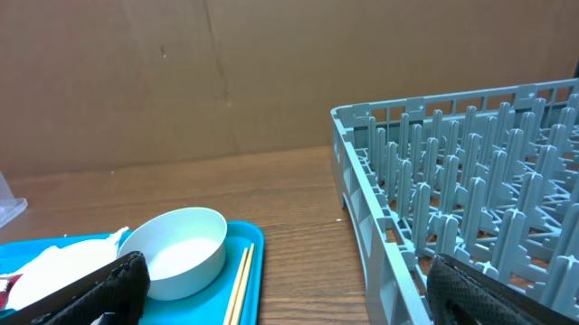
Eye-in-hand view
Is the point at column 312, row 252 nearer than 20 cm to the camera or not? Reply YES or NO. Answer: NO.
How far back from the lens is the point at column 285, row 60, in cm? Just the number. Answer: 55.9
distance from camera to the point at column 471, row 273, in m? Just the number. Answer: 0.077
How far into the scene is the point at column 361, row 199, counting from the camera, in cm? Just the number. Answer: 27.4
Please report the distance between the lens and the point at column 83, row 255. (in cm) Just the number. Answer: 35.7
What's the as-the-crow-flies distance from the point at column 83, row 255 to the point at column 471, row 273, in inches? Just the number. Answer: 16.5
